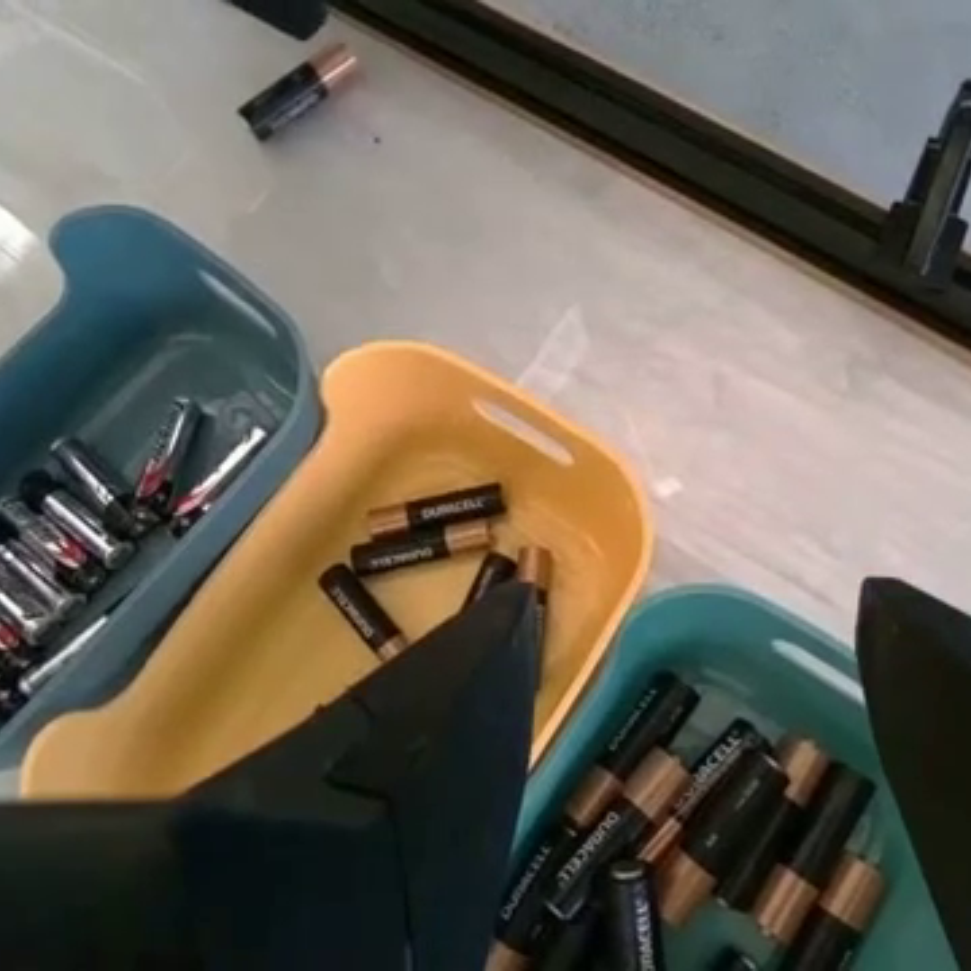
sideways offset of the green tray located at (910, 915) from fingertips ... 6.7 cm right
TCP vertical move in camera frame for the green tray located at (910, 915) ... down
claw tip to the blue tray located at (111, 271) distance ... 24.7 cm
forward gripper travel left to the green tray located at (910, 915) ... 7.9 cm
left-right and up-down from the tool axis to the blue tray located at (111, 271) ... 16.8 cm left, 2.2 cm up
